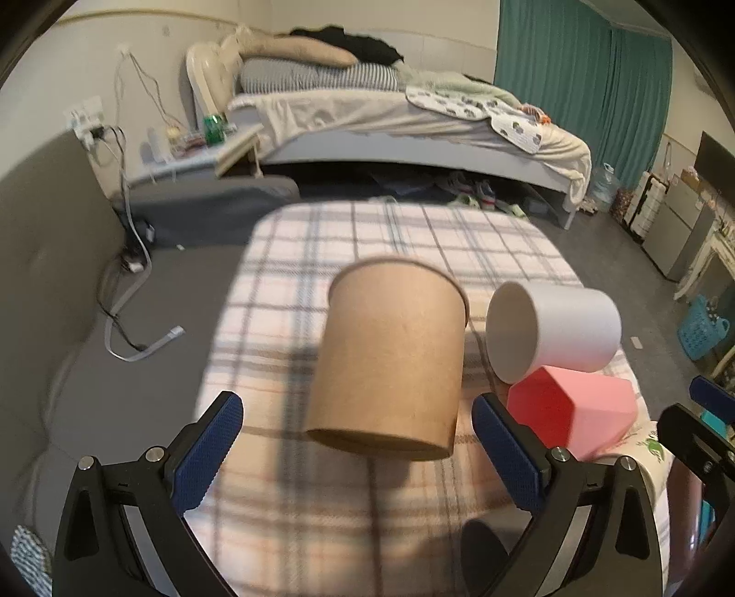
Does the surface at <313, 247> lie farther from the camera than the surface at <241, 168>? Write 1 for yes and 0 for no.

0

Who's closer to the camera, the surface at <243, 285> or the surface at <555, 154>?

the surface at <243, 285>

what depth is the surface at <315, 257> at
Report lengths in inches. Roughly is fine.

around 11 in

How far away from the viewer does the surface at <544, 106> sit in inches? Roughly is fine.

around 75 in

